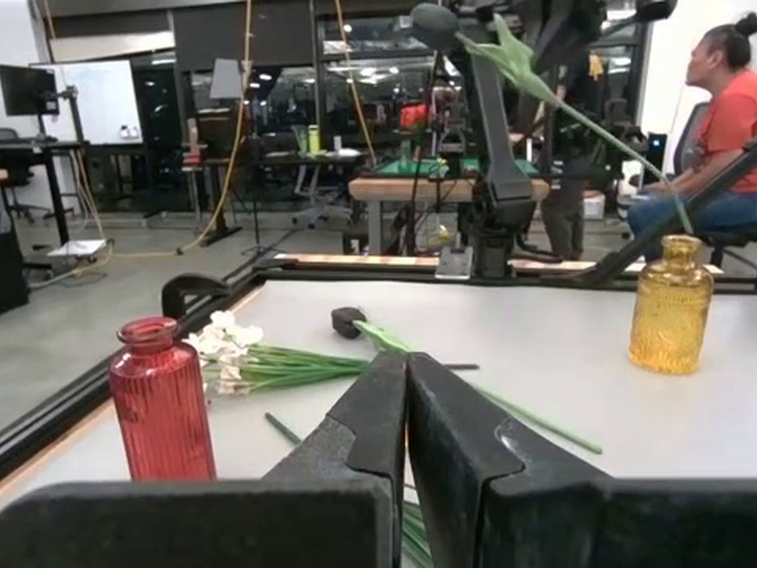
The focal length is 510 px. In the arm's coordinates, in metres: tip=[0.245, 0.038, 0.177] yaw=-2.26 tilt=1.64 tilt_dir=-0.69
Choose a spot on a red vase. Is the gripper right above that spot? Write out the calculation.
Red vase: pixel (155, 379)
Where the gripper would land: below the image
Offset right in the image ≈ -0.124 m
Offset up in the image ≈ 0.162 m
Image right, in the arm's axes = (cos(yaw), sin(yaw)) = (cos(-2.26), sin(-2.26)) = (-0.636, -0.772)
Image up, in the arm's axes = (-sin(yaw), cos(yaw)) = (0.772, -0.636)
Move = offset right · image right + offset up · image up = -0.124 · (-0.636, -0.772) + 0.162 · (0.772, -0.636) = (0.204, -0.007) m
Goal = tip + move = (0.245, 0.038) + (0.204, -0.007) = (0.449, 0.031) m
Distance to move = √(0.204² + (-0.007)²) = 0.204 m
Lined up (within 0.02 m)? 0.204 ≥ 0.02, so no
